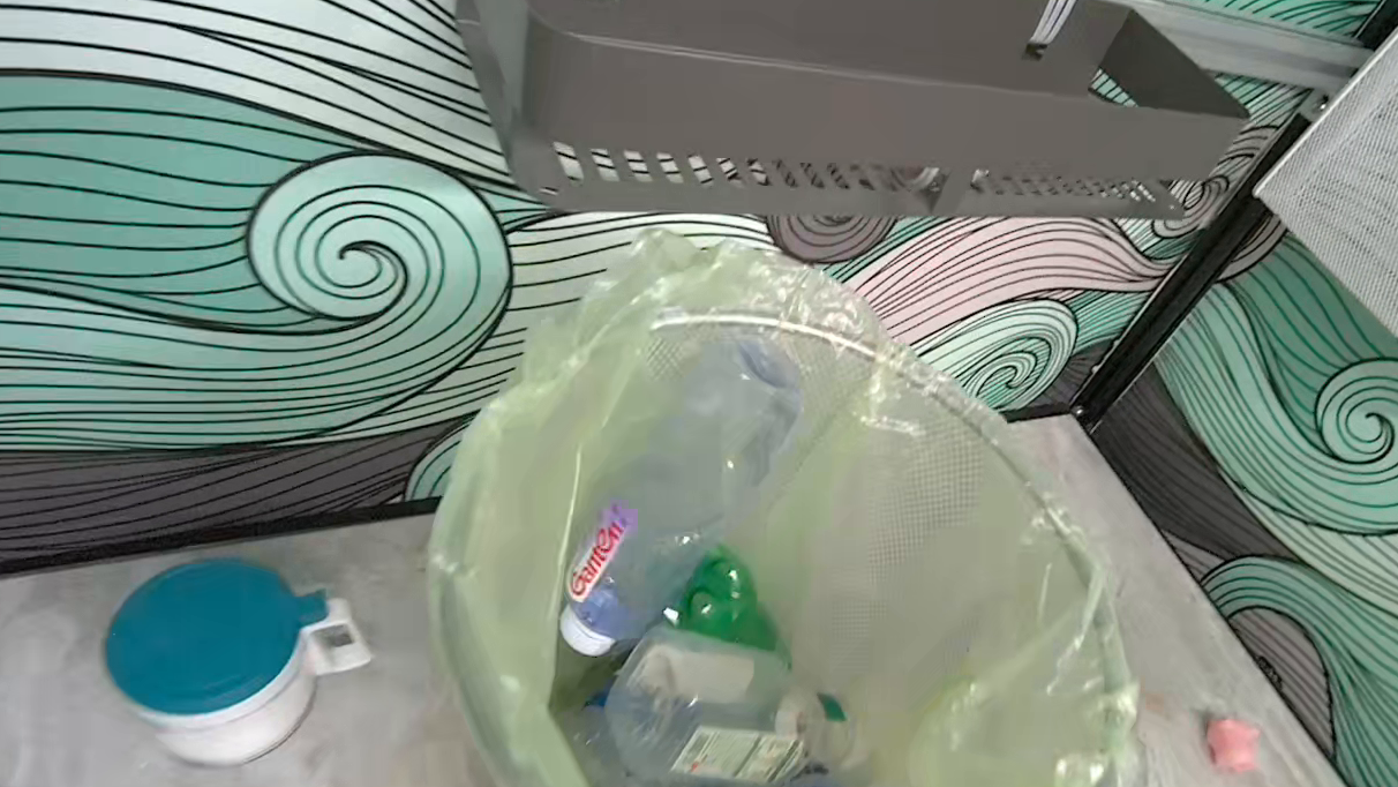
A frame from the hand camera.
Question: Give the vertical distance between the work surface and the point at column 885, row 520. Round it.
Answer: 22 cm.

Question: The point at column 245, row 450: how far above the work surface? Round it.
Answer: 5 cm.

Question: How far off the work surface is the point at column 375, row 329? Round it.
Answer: 13 cm.

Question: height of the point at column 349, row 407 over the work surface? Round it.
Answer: 7 cm.

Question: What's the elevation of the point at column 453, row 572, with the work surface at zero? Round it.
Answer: 29 cm.

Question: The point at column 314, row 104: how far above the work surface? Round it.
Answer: 27 cm.

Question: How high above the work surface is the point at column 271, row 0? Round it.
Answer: 31 cm.

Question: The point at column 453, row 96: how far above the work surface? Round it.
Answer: 28 cm.

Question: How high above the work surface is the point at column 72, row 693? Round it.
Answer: 0 cm.

